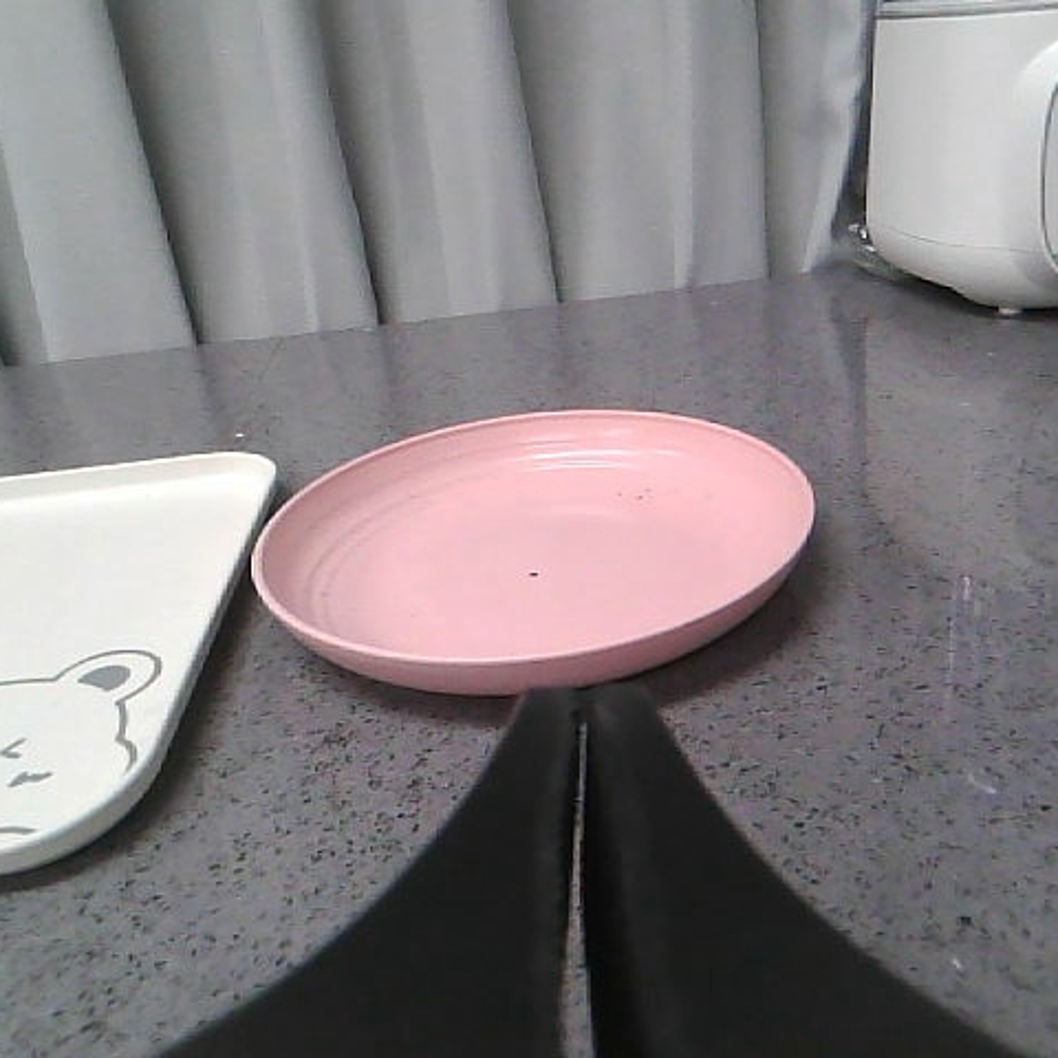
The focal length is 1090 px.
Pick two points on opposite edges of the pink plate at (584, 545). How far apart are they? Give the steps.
Physical size ≈ 18.7 cm
Edge pixels: (257, 586), (813, 517)
Apparent size = √((813 - 257)² + (586 - 517)²) = 560 px
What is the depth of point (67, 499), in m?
0.504
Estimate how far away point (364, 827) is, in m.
0.289
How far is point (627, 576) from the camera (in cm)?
38.8
